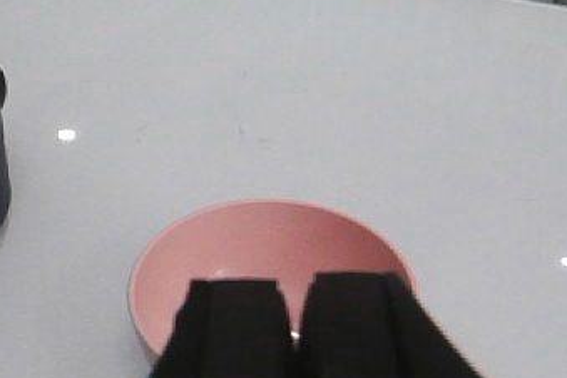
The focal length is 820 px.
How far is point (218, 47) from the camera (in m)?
0.745
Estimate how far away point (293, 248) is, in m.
0.433
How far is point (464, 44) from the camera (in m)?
0.768
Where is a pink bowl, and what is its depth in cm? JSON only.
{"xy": [283, 241], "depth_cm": 43.5}
